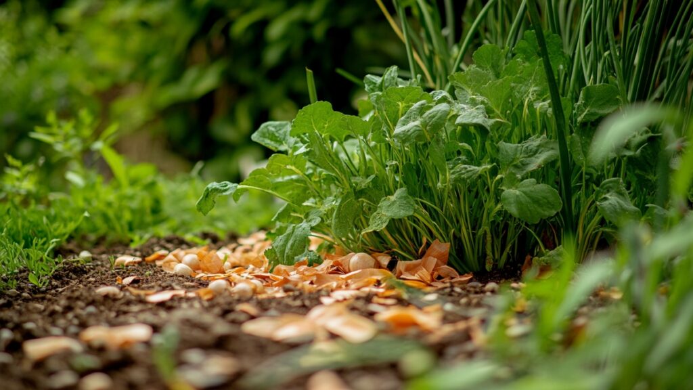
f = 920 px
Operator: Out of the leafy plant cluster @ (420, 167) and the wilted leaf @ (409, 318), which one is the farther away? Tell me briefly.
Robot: I think the leafy plant cluster.
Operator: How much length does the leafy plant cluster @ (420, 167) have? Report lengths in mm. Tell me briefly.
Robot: It's about 480 mm long.
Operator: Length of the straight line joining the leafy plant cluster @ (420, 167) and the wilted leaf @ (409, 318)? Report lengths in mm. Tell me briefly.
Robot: Approximately 316 mm.
